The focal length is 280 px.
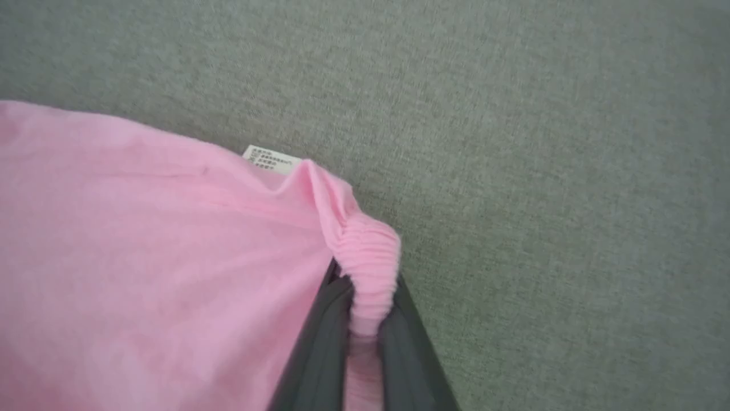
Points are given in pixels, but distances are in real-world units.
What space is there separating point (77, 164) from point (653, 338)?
280 millimetres

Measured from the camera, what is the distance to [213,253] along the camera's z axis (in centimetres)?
11.7

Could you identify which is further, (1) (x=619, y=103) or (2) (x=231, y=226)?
(1) (x=619, y=103)

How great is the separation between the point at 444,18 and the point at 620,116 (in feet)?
0.356

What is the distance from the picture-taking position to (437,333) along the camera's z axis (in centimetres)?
12.4

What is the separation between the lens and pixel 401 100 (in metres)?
0.140

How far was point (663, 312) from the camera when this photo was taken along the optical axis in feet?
0.430

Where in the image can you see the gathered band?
(368, 257)

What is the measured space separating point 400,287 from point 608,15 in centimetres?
21.3

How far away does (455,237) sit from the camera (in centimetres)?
13.0

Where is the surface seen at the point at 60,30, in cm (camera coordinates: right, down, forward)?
(-16.3, -9.4, 14.0)

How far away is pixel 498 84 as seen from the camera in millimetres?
145

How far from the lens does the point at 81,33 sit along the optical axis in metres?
0.140

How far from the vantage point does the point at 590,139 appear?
143 mm

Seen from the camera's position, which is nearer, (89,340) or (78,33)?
(89,340)

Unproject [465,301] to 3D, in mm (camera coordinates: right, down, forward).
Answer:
(46, 43, 126)

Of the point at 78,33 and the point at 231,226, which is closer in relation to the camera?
the point at 231,226

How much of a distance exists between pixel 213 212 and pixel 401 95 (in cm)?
10.3
